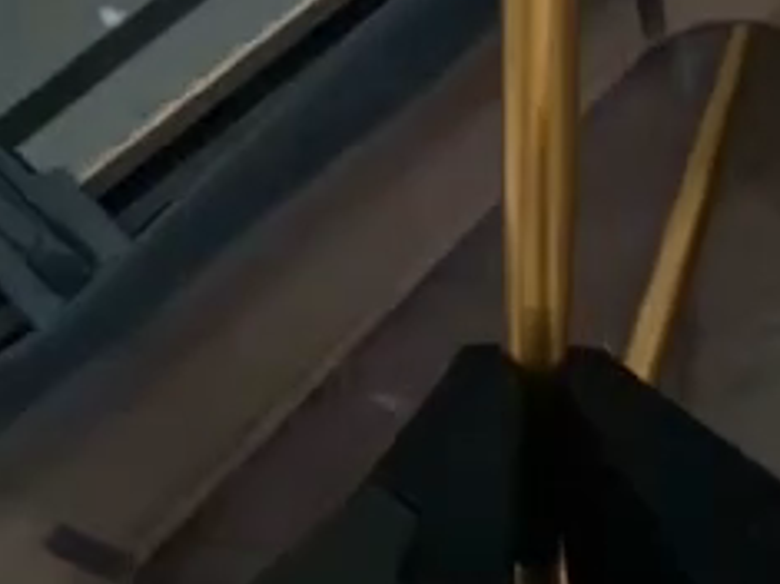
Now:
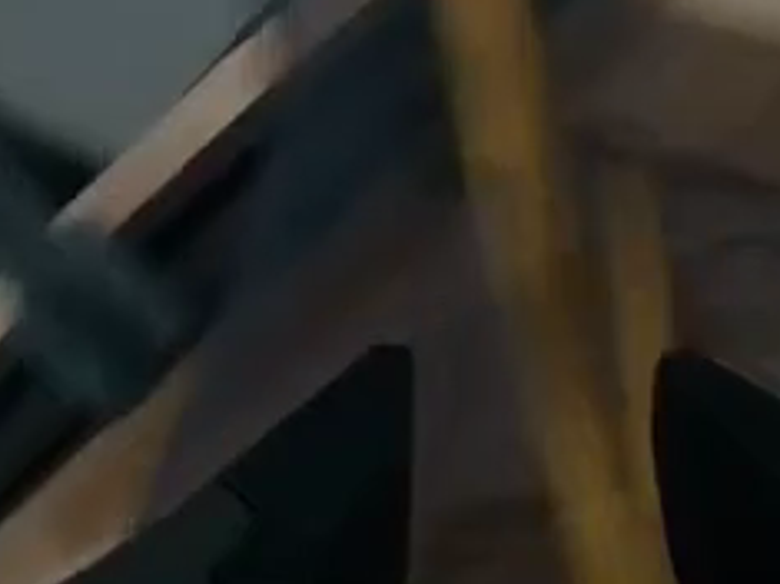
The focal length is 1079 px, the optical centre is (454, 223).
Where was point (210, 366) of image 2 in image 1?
[162, 314]
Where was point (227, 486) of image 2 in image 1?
on the gripper
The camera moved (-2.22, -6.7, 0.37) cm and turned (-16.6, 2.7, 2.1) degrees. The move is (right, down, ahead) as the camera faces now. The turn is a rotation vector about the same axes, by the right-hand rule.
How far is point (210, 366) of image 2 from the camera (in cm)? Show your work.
In image 1: (162, 314)
Lens distortion: small
With the camera's turn undone = (162, 314) rotated by (16.6, -2.7, -2.1) degrees = (99, 9)
Disparity in y = 9 − 366 = -357 px
Pixels from centre = 9 − 223 = -214 px
Depth = (focal length × move down − pixels from centre × move ahead) ÷ disparity = (1079 × (-6.7) − (-214) × 0.37) ÷ (-357) = (-7229.3 − (-79.18)) ÷ (-357) = -7150.12 ÷ (-357) = 20.0 cm
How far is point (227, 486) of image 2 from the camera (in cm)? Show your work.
In image 1: it moves with the camera, so can't triangulate
Depth ≈ 7.4 cm
